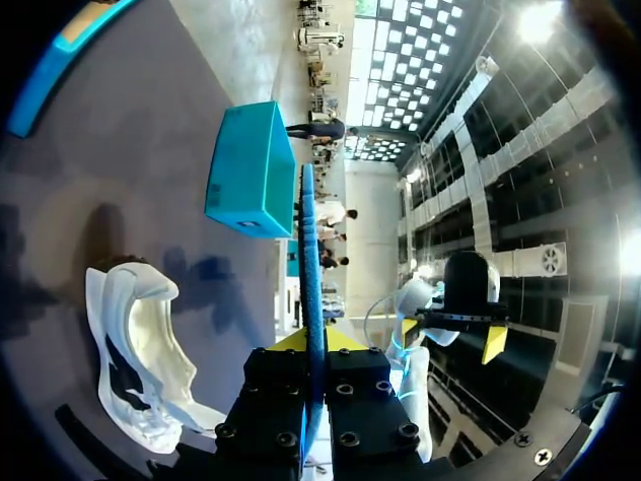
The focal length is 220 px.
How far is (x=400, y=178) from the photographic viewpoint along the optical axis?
24.249 ft

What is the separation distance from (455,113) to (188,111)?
6804mm

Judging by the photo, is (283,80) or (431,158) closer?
(283,80)

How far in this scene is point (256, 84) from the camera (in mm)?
2365

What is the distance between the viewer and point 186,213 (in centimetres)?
34.9

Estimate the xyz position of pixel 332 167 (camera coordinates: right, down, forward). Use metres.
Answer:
(0.421, -2.616, 7.433)

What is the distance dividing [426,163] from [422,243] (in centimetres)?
272.0

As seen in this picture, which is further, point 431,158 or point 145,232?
point 431,158

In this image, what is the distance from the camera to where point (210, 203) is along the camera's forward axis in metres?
0.414

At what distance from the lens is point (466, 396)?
10.425ft

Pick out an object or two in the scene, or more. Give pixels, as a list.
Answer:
- insole (311, 252)

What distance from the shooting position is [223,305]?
19.63 inches

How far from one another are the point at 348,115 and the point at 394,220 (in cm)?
411.2

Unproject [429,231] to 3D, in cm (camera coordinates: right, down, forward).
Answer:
(351.4, -29.3, 629.6)

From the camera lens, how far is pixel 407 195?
23.609 ft

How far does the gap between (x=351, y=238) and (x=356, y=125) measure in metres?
4.202

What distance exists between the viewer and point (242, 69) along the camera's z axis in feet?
6.179

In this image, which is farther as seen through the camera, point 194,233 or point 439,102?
point 439,102
